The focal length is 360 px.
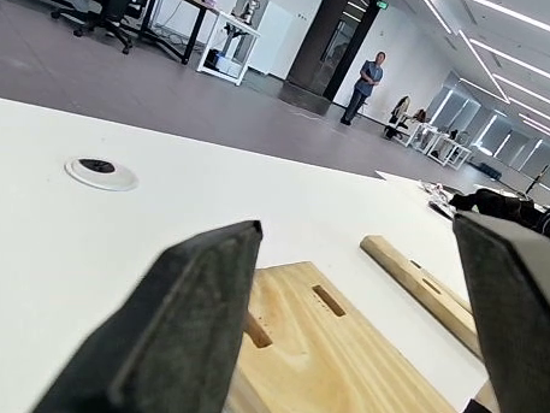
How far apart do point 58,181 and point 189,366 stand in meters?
0.368

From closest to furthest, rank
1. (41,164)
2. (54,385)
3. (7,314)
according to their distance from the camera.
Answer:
(54,385) → (7,314) → (41,164)

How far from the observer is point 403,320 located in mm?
419

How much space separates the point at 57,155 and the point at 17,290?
192mm

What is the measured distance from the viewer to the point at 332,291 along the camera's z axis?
1.095ft

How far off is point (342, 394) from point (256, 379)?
0.058m

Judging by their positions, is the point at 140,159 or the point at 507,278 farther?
the point at 140,159

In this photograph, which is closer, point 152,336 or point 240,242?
point 152,336

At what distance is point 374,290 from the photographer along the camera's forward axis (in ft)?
1.497

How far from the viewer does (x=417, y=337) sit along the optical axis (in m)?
0.398

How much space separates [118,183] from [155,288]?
37.9cm

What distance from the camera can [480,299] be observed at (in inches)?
2.93

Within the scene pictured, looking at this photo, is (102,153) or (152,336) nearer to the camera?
(152,336)

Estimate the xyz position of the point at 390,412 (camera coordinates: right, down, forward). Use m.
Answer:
(0.077, 0.138, 0.233)

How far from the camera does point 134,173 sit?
448 mm

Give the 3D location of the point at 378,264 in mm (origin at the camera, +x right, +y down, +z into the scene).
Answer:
(153, 86, 521)

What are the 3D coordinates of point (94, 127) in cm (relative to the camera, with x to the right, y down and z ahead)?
(-21.6, -9.7, 49.5)

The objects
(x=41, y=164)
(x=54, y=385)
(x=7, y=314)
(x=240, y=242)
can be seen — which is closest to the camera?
(x=54, y=385)

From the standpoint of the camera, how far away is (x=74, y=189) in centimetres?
38.1

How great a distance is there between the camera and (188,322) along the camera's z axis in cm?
6.6

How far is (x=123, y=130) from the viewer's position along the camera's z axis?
521 mm

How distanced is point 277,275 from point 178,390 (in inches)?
10.36

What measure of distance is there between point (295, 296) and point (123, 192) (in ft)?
0.729
